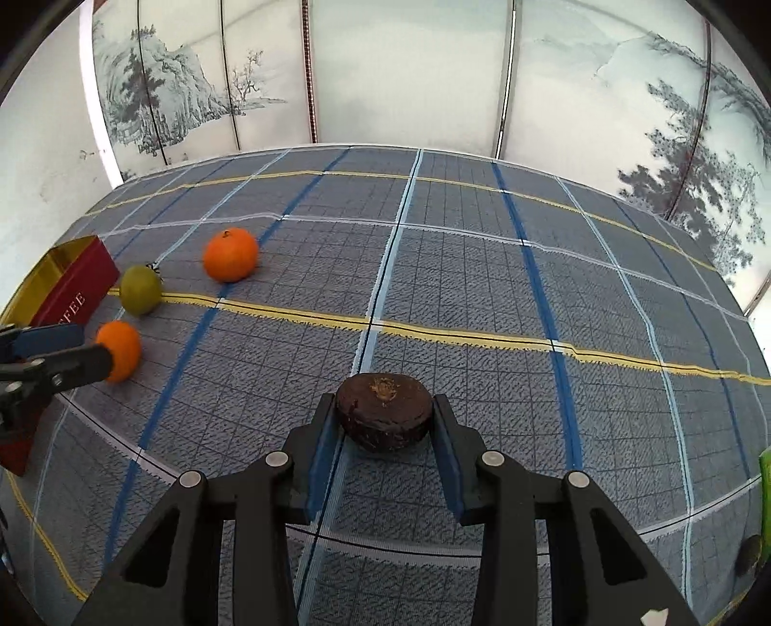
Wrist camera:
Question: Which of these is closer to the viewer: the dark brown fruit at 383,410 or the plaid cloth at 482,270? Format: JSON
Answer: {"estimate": "dark brown fruit"}

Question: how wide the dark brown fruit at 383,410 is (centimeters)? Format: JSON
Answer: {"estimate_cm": 3.5}

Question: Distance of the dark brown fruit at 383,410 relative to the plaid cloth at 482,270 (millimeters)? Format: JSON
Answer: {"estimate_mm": 132}

